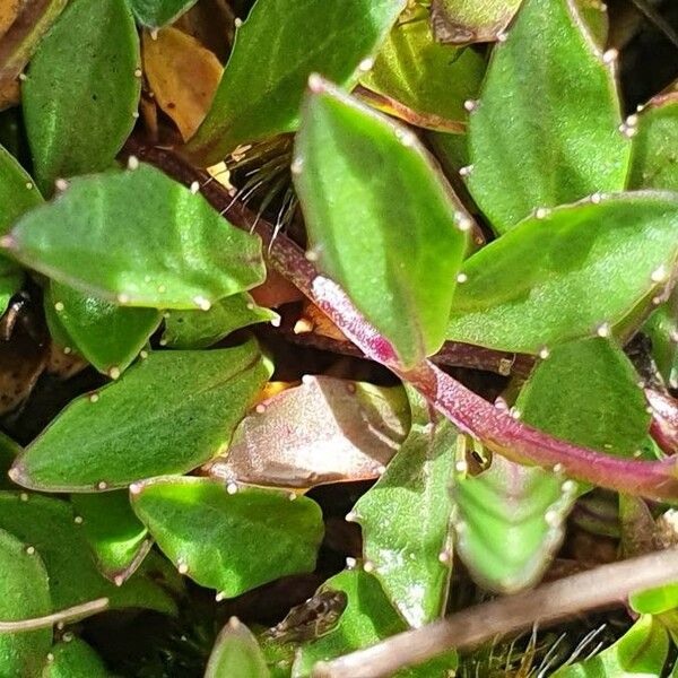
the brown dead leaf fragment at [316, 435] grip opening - 0.6 cm
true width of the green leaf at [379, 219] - 0.7 cm
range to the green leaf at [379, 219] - 8.1 cm
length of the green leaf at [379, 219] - 1.3 cm
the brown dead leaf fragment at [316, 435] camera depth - 9.6 cm
